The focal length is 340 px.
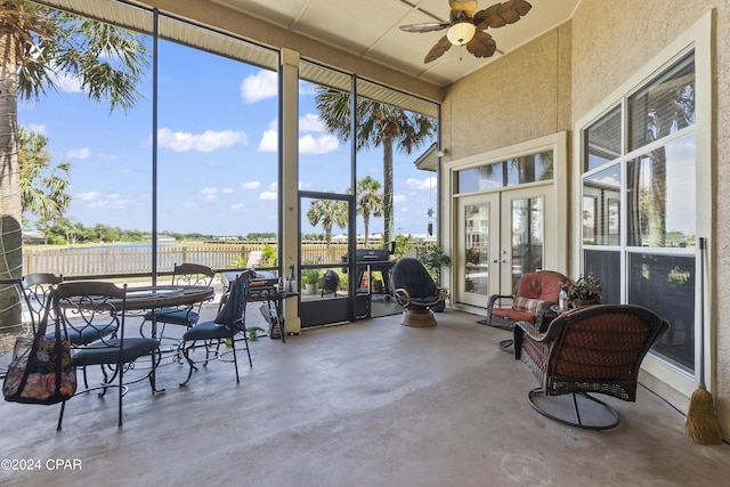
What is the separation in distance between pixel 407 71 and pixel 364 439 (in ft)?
19.6

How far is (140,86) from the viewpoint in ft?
15.6

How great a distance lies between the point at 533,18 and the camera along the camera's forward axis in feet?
15.4

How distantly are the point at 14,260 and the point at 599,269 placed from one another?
22.8 feet

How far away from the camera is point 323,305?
208 inches

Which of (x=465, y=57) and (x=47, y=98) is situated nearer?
(x=47, y=98)

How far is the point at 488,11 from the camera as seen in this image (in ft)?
10.5

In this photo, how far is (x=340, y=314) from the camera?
17.9ft

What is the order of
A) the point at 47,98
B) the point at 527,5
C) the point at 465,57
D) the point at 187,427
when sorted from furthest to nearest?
the point at 465,57 → the point at 47,98 → the point at 527,5 → the point at 187,427

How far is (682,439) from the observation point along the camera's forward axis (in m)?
2.20

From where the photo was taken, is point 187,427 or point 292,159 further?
point 292,159

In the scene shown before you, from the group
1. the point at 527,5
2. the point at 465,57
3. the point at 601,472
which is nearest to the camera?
the point at 601,472

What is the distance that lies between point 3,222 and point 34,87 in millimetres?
1968

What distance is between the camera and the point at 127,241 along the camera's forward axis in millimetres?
4254

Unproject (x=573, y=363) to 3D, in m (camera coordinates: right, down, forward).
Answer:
(1.44, 0.83, 2.33)

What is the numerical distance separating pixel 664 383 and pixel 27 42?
298 inches

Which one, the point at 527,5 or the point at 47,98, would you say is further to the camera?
the point at 47,98

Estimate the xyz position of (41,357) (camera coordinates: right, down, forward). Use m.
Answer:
(-2.04, 0.72, 2.12)

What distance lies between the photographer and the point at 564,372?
235cm

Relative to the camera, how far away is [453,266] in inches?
256

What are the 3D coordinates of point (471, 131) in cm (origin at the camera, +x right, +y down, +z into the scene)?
(195, -204, 615)

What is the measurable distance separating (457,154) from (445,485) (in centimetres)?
566

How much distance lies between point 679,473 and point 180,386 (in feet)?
11.7
